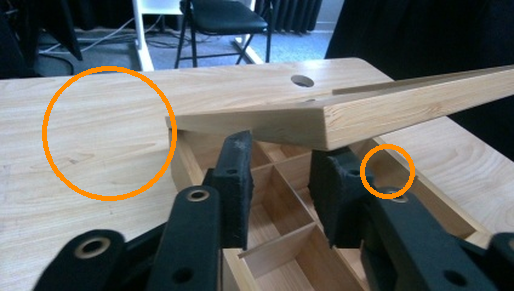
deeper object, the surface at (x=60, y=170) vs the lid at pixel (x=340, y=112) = surface at (x=60, y=170)
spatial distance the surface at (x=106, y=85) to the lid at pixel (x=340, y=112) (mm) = 444
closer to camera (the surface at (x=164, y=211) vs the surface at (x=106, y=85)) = surface at (x=164, y=211)
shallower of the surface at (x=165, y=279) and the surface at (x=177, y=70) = surface at (x=165, y=279)
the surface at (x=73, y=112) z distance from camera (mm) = 365
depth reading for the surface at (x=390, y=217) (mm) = 60
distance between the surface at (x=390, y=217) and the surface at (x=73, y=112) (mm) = 423
